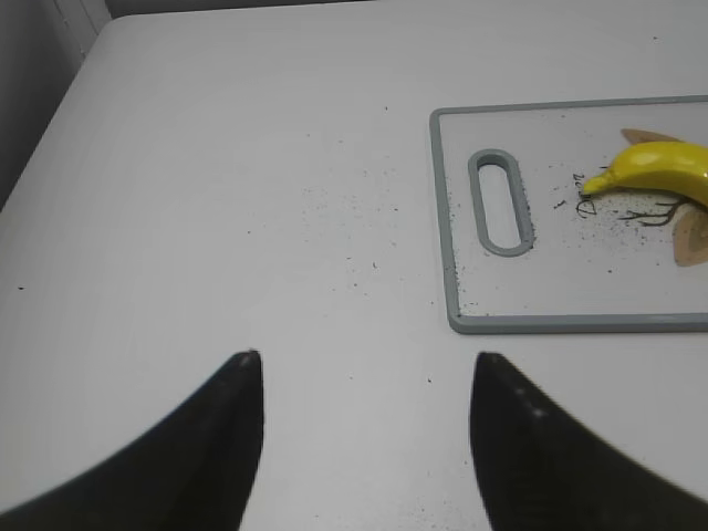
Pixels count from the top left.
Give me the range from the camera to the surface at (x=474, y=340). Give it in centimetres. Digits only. 36.0
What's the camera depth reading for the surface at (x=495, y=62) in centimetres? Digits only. 53.8
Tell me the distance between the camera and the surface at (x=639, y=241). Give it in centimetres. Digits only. 39.0
